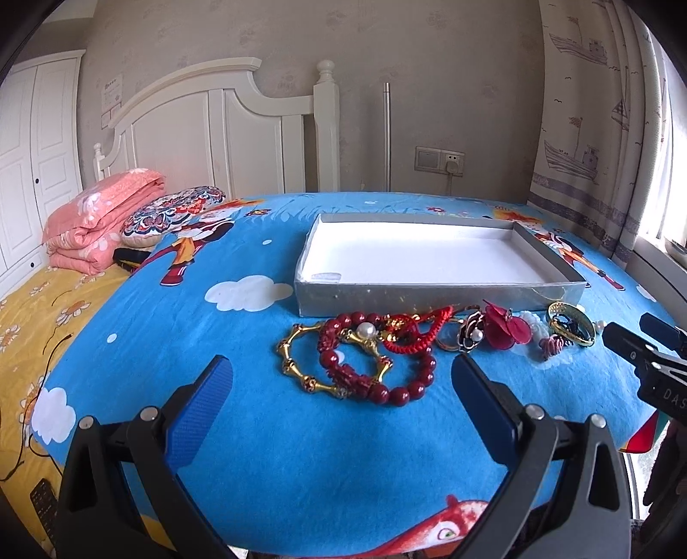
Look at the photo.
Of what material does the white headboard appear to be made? The headboard appears to be made of painted wood.
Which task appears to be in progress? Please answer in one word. Tidying
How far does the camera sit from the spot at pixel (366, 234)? 13.4 inches.
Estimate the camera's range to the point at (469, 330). 6.5 inches.
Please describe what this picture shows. The picture shows several pieces of jewellery lying in front of an open, empty box on a blue patterned cloth in a bedroom, with black gripper jaws in the foreground.
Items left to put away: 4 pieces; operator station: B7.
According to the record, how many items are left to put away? There are 4 pieces left to put away.
